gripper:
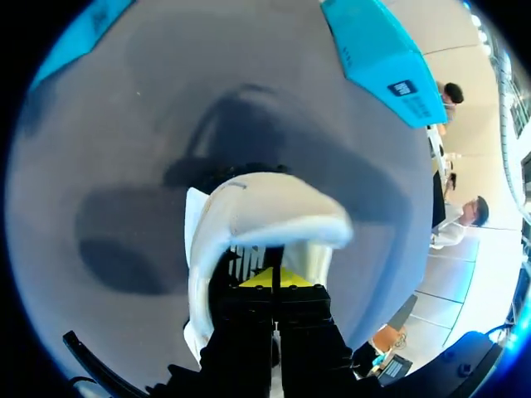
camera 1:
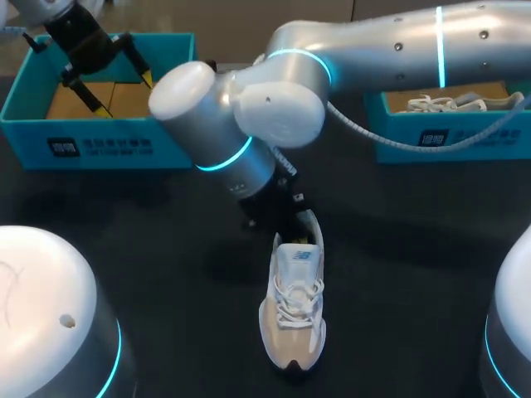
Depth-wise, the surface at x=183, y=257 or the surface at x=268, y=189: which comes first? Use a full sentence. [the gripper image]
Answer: Depth-wise, of the surface at x=183, y=257 and the surface at x=268, y=189, the nearer is the surface at x=268, y=189.
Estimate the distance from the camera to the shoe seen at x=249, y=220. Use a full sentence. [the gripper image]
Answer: Looking through the camera, the shoe seen at x=249, y=220 is about 0.061 meters away.
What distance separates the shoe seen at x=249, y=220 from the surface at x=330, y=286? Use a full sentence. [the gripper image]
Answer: Between the shoe seen at x=249, y=220 and the surface at x=330, y=286, the distance is 0.228 meters.
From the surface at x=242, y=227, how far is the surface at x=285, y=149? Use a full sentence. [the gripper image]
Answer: A string stretched from the surface at x=242, y=227 to the surface at x=285, y=149 would measure 0.142 meters.
